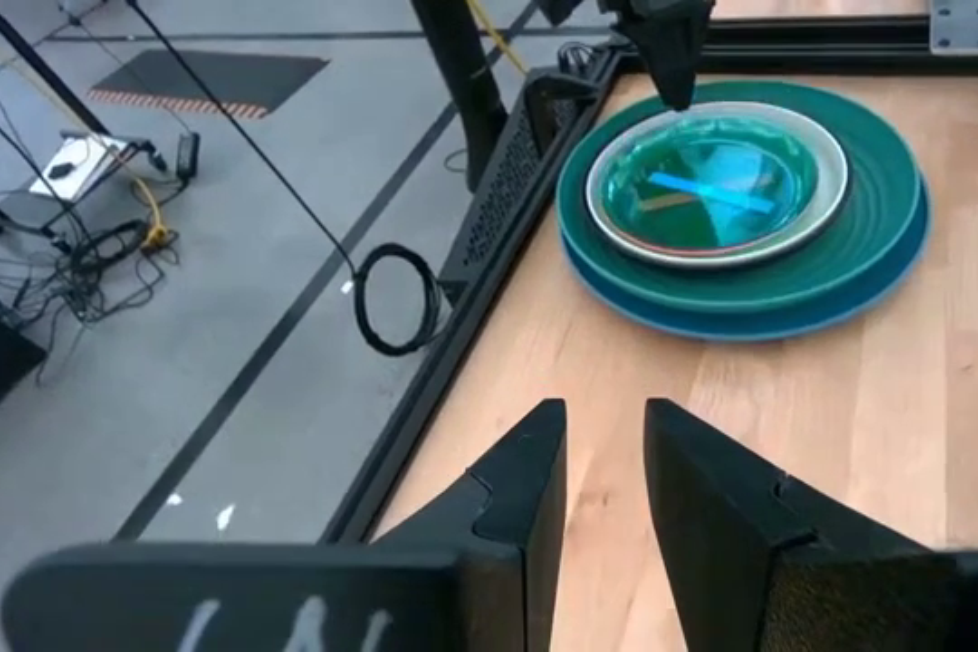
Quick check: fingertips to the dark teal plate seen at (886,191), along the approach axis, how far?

About 30.7 centimetres

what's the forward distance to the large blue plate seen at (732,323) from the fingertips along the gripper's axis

About 25.6 centimetres

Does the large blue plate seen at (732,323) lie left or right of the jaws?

Right

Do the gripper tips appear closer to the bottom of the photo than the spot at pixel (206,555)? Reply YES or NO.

NO

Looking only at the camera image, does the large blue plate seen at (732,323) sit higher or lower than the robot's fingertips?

Higher

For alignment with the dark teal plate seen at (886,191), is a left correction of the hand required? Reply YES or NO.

NO

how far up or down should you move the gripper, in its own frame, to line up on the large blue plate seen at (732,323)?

6.7 centimetres down

